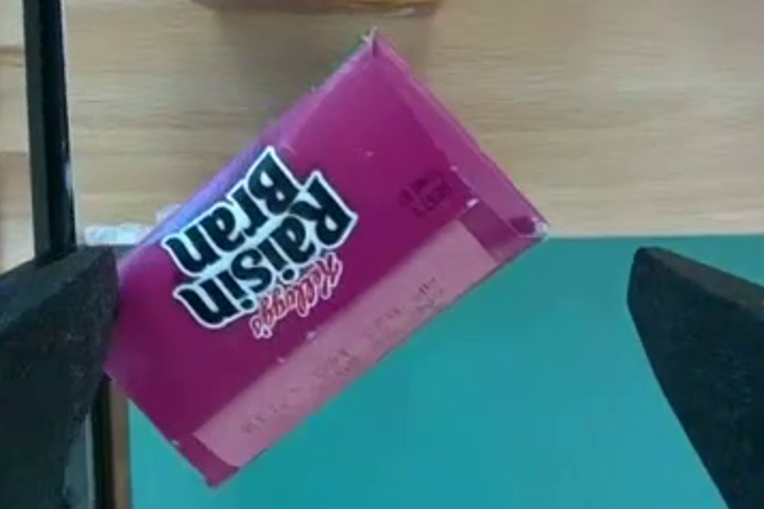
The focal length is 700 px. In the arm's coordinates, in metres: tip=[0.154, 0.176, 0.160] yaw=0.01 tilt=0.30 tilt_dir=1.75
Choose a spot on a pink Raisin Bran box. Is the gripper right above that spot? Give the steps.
Pink Raisin Bran box: pixel (362, 214)
Where the gripper would land: (378, 277)
Gap right in the image ≈ -0.003 m
Gap up in the image ≈ 0.011 m
Image right, in the arm's axes = (cos(yaw), sin(yaw)) = (cos(0.01), sin(0.01)) = (1.000, 0.010)
Image up, in the arm's axes = (-sin(yaw), cos(yaw)) = (-0.010, 1.000)
Move = gap right × image right + gap up × image up = -0.003 × (1.000, 0.010) + 0.011 × (-0.010, 1.000) = (-0.003, 0.011) m
Goal = tip + move = (0.154, 0.176) + (-0.003, 0.011) = (0.151, 0.187) m
Length of the move = √((-0.003)² + 0.011²) = 0.011 m
Lined up (within 0.02 m)? 0.011 < 0.02, so yes
